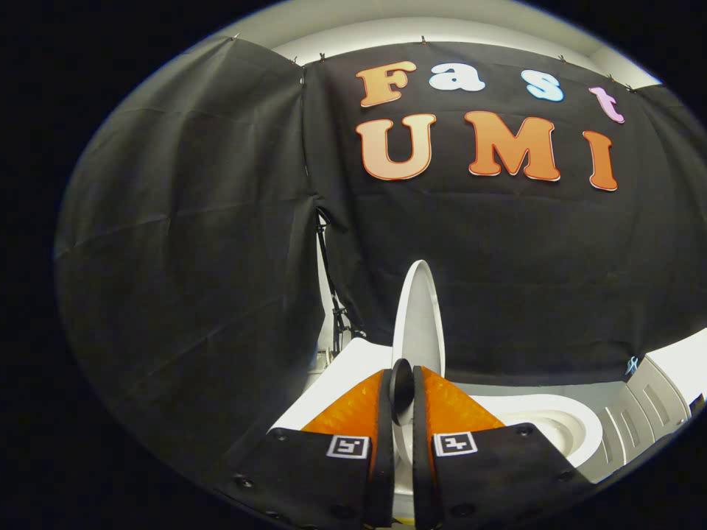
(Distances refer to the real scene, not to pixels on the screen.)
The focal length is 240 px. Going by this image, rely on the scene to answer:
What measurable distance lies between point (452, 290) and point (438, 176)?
0.660 meters

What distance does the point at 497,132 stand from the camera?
72.1 centimetres

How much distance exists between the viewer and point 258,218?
92.3cm

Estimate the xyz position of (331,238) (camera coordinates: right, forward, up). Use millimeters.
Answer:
(-130, 1381, 179)

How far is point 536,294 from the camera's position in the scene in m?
0.912

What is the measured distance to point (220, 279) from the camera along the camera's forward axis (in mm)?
784

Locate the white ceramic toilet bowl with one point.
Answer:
[550, 423]

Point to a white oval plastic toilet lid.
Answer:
(419, 316)

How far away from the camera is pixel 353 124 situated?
0.997m

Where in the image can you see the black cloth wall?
(182, 257)

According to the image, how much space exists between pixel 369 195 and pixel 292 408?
1085 millimetres

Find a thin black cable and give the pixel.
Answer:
(328, 272)

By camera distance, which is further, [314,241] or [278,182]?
[314,241]

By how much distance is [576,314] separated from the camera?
2.662ft

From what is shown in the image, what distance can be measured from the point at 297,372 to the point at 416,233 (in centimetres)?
116.7

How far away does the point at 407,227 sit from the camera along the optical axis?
3.668ft

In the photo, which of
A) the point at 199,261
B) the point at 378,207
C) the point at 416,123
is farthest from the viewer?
the point at 378,207

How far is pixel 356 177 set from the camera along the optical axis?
1.146 metres

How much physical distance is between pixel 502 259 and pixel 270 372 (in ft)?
4.375

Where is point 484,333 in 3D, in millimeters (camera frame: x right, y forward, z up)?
(729, 1144, -450)

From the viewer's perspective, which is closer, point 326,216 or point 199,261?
point 199,261
